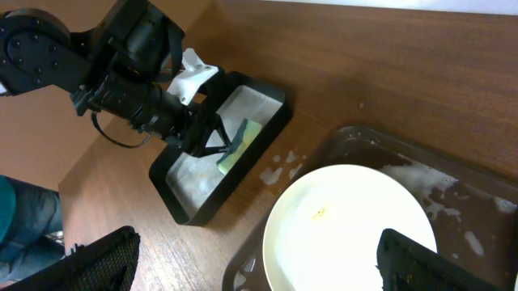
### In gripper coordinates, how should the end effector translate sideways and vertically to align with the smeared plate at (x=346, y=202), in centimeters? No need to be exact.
right 11 centimeters, down 13 centimeters

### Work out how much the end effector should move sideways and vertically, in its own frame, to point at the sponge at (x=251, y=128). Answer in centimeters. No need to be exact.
left 1 centimeter, down 10 centimeters

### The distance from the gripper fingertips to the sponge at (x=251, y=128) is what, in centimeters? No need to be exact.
approx. 39 centimeters

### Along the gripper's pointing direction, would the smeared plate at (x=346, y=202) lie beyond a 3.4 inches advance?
yep

